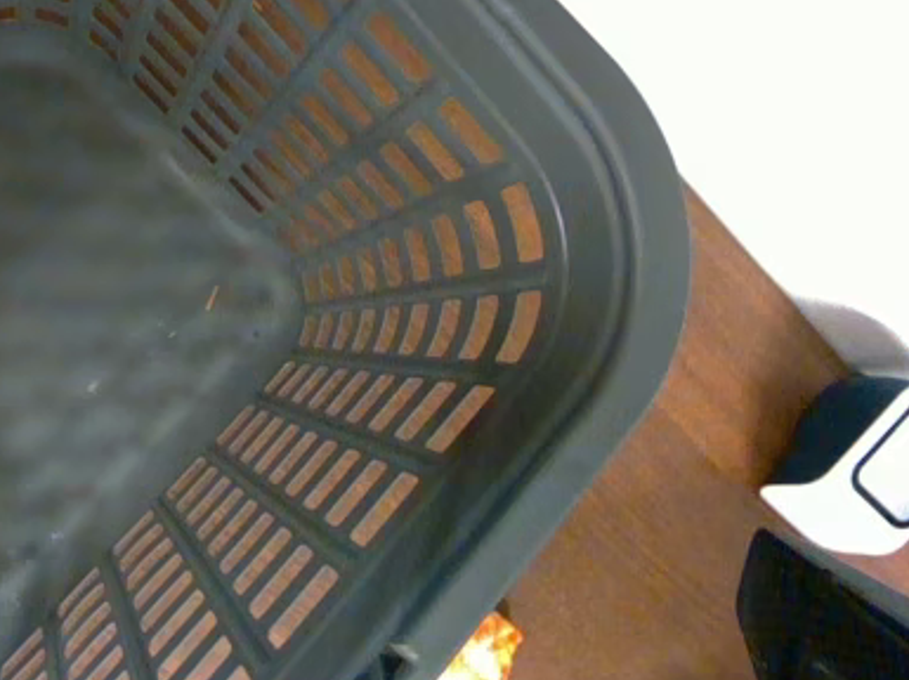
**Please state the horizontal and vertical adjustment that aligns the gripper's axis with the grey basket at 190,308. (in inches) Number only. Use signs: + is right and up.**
-3.9, -4.5

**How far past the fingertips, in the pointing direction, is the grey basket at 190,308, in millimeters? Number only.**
308

